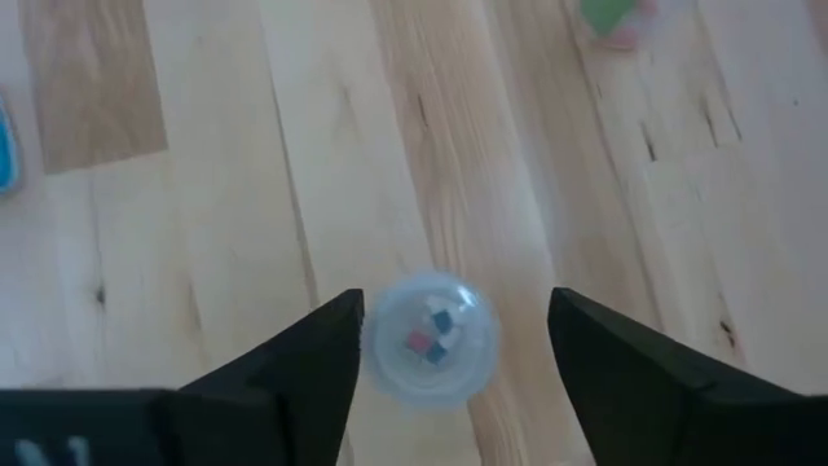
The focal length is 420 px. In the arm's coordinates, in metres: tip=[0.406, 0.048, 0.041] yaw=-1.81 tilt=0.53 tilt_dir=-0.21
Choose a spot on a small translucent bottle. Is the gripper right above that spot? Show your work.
Small translucent bottle: pixel (430, 329)
Spot straight below the gripper: (451, 307)
Gap right in the image: about -0.008 m
Gap up in the image: about -0.008 m
Image right, in the arm's axes = (cos(yaw), sin(yaw)) = (cos(-1.81), sin(-1.81)) = (-0.237, -0.972)
Image up, in the arm's axes = (-sin(yaw), cos(yaw)) = (0.972, -0.237)
Move = gap right * image right + gap up * image up = -0.008 * (-0.237, -0.972) + (-0.008) * (0.972, -0.237) = (-0.006, 0.010) m
Target = tip + move = (0.406, 0.048) + (-0.006, 0.010) = (0.400, 0.058) m
Distance to move = sqrt((-0.006)^2 + 0.010^2) = 0.012 m
Lined up (within 0.02 m)? 0.012 < 0.02, so yes
